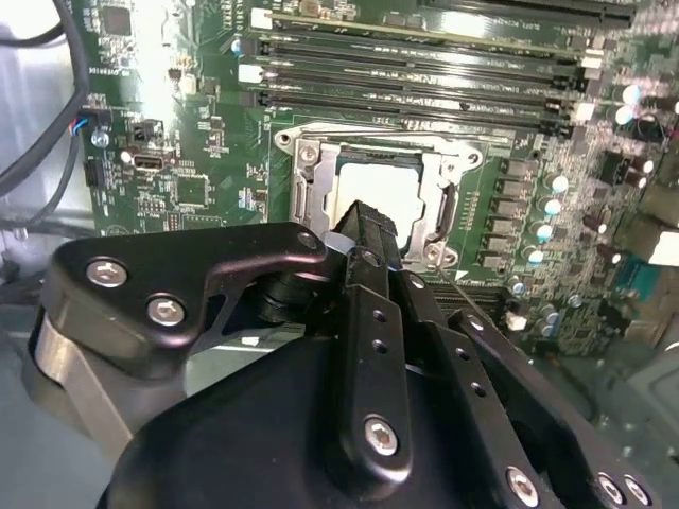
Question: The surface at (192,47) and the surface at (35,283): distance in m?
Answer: About 0.165 m.

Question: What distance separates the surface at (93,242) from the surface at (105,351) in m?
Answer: About 0.021 m.

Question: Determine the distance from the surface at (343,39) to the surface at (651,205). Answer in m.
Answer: About 0.180 m.

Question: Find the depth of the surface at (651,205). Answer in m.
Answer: About 0.218 m.

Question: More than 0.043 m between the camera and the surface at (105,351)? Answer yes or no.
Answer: Yes.

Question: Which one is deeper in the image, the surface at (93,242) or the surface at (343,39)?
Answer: The surface at (343,39).

